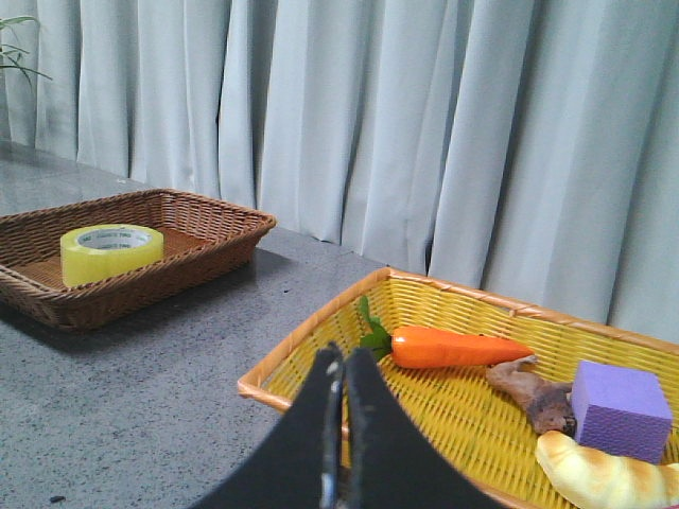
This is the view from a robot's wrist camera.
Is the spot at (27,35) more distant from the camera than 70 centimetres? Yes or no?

Yes

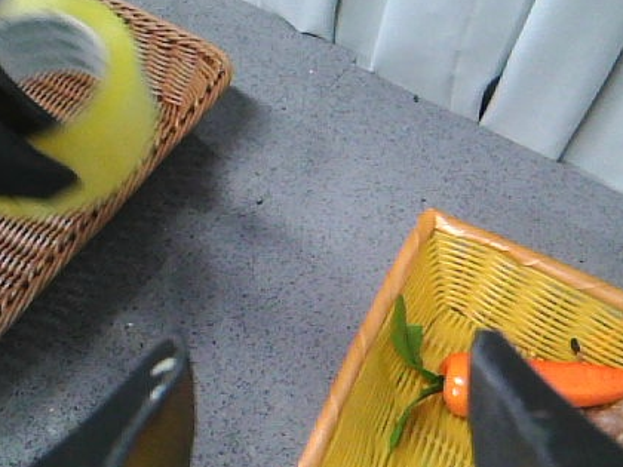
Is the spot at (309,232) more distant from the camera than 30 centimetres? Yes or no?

Yes

